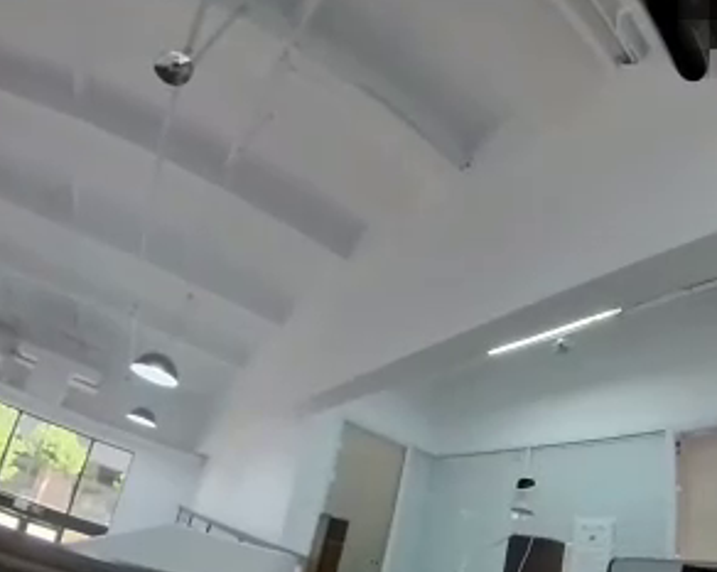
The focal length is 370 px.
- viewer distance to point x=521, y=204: 189.4 cm.
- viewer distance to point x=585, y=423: 277.1 cm.
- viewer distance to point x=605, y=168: 153.2 cm.
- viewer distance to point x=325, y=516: 191.5 cm.
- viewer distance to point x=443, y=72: 236.7 cm.
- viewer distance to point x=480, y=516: 301.0 cm.
